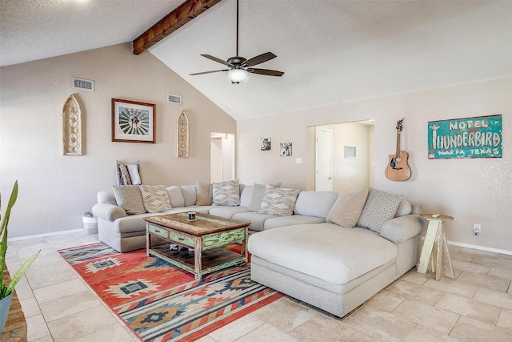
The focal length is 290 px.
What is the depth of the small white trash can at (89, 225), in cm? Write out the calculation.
Edge pixels: (89, 217), (89, 234)
Actual span: about 29.3 cm
Span in pixels = 234 - 217 = 17 px
Depth = focal length * actual span / span in pixels = 290 * 29.3 / 17 = 499.8 cm
